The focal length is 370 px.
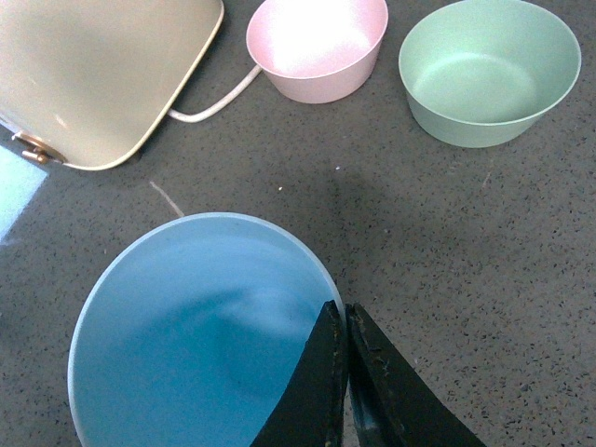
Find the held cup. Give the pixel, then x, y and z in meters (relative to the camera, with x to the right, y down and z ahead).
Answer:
(186,336), at (-0.045, 0.043, 0.147)

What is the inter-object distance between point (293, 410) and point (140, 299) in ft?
0.272

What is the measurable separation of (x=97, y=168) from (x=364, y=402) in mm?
316

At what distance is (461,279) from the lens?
0.249 metres

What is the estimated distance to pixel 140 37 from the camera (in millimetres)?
284

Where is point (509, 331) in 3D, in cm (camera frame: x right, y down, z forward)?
(13.3, 6.5, 23.2)

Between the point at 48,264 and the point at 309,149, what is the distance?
249mm

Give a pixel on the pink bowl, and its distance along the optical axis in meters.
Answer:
(317, 42), 0.342 meters

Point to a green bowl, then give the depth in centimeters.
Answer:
[489, 71], 29.8 centimeters

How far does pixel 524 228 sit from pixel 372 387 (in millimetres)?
232

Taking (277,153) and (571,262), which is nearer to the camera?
(571,262)

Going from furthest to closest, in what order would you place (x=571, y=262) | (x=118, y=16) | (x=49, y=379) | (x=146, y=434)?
(x=49, y=379) > (x=118, y=16) > (x=571, y=262) > (x=146, y=434)

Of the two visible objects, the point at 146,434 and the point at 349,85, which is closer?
the point at 146,434

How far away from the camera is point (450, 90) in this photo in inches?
11.76

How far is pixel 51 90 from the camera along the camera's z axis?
250 mm

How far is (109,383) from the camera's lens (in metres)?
0.113

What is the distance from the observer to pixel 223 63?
361mm

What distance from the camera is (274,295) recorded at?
0.160 meters

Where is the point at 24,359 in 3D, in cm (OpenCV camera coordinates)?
(-22.0, 10.6, 29.5)

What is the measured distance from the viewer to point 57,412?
0.273m
